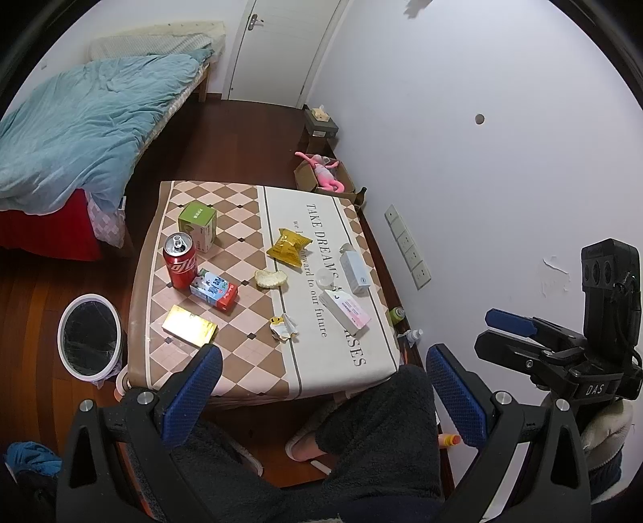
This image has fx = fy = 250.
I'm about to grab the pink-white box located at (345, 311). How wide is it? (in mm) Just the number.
57

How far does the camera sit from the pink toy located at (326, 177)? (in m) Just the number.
1.311

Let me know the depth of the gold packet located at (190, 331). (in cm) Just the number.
39.8

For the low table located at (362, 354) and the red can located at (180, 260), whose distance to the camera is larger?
low table

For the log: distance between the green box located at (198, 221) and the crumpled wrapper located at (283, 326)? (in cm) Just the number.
27.5

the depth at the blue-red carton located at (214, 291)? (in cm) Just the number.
43.9

